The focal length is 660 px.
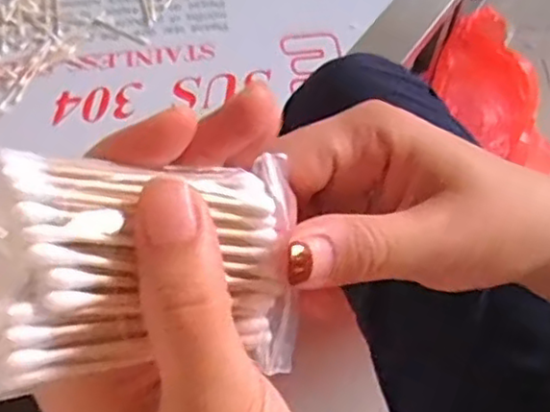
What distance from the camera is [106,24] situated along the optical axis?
31.36 inches

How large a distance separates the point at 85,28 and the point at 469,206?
67.7cm

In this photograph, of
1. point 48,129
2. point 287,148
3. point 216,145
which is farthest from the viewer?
point 48,129

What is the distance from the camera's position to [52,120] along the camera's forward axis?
743 millimetres

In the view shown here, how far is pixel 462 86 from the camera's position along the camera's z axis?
1.223 m

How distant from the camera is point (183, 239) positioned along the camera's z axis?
0.164 metres

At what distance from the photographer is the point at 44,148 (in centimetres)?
72.7

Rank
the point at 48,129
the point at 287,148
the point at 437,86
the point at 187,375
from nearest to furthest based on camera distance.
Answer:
the point at 187,375, the point at 287,148, the point at 48,129, the point at 437,86

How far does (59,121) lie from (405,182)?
600mm

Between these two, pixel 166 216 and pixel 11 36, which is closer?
pixel 166 216

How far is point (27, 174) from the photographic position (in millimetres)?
158

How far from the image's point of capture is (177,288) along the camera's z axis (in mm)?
158

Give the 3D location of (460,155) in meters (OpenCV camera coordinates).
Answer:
(0.064, -0.018, 0.225)

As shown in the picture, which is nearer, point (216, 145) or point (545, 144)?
point (216, 145)

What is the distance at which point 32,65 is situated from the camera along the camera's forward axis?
0.763 metres

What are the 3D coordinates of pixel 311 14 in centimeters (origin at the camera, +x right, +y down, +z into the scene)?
(5.2, -27.4, 93.0)

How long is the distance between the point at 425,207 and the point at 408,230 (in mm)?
13

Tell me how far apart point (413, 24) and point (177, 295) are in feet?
2.649

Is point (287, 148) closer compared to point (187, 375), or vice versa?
point (187, 375)

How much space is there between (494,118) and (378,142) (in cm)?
110.8

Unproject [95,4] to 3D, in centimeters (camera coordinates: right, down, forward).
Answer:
(-21.6, -24.5, 80.8)

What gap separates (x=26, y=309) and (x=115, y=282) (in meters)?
0.020

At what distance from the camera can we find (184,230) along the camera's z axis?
165 millimetres
